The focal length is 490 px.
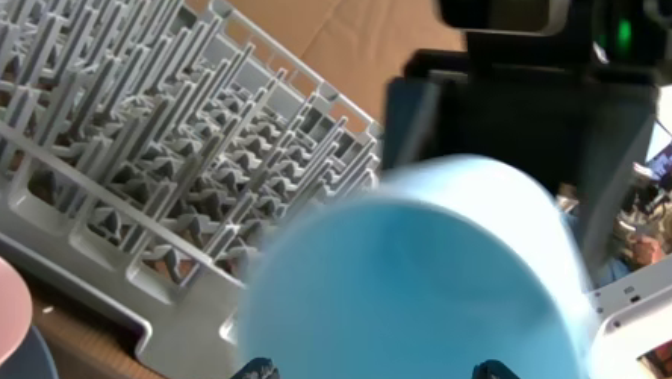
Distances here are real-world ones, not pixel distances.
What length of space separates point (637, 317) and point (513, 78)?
30.3cm

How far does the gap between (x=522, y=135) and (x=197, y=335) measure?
9.85 inches

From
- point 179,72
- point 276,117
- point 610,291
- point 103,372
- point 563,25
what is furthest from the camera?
point 276,117

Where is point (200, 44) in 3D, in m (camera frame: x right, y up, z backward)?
(-0.183, 0.197, -0.694)

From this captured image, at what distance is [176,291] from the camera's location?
325 millimetres

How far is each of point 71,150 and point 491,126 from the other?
14.99 inches

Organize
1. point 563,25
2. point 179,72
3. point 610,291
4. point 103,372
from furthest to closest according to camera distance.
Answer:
point 179,72
point 610,291
point 103,372
point 563,25

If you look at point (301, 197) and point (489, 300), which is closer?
point (489, 300)

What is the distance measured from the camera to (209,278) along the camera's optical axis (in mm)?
314

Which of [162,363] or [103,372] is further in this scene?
[162,363]

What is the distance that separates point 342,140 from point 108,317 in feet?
1.488

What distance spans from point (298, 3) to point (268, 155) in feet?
1.196

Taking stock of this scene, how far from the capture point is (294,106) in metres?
0.742

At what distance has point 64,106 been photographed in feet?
1.330

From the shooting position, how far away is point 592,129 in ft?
0.520

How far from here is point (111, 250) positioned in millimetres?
322

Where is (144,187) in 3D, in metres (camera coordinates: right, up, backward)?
(-0.172, 0.002, -0.458)

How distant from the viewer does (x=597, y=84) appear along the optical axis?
0.169m

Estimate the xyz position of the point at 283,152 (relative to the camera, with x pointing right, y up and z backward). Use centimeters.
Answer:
(-6.7, 4.8, -65.4)

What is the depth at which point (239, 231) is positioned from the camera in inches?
19.16

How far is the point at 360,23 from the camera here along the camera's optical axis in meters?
0.865

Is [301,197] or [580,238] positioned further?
[301,197]

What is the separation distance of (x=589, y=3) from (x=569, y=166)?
0.058 m
